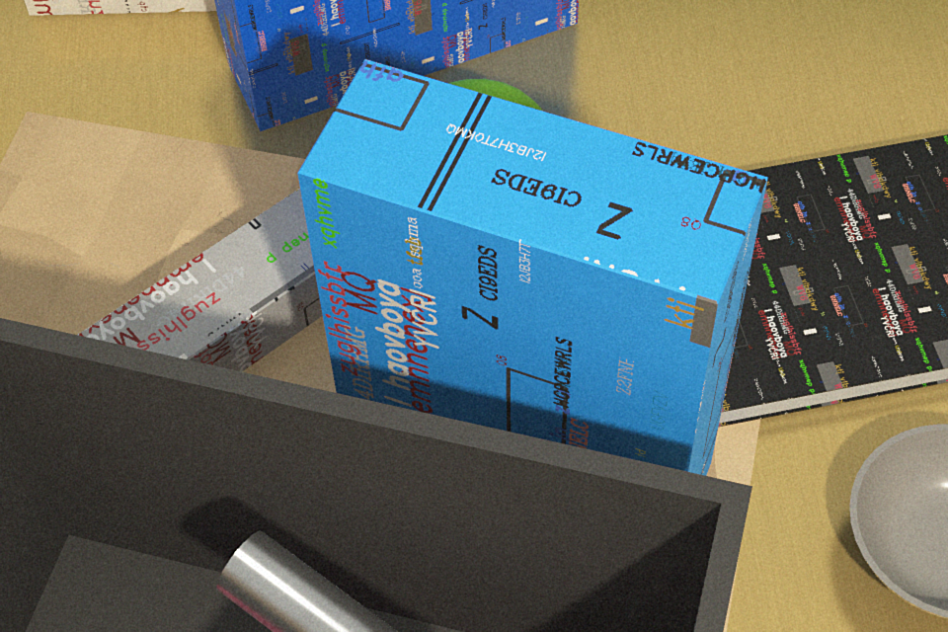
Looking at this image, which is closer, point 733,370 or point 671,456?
point 671,456

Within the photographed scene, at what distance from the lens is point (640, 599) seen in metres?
0.648

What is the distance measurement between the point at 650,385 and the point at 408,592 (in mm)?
154

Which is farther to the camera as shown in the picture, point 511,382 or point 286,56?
point 286,56

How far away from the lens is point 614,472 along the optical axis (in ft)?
1.888

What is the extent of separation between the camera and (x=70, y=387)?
62.8 centimetres

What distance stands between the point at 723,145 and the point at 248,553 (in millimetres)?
391

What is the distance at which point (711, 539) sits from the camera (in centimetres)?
59.1

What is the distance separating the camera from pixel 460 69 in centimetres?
91.0

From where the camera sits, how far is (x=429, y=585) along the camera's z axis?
0.691 meters

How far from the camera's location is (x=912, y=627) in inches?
28.47

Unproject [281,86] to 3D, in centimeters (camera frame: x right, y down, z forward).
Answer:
(-10.0, -12.0, 86.7)

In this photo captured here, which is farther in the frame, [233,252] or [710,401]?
[233,252]

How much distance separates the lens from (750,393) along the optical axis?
772 millimetres

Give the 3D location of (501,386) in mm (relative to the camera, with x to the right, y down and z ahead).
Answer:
(11, 28, 665)

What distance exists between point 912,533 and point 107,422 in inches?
14.07

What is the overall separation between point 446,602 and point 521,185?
20.2cm

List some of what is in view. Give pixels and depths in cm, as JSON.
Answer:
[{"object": "box", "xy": [527, 269], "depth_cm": 59.1}]
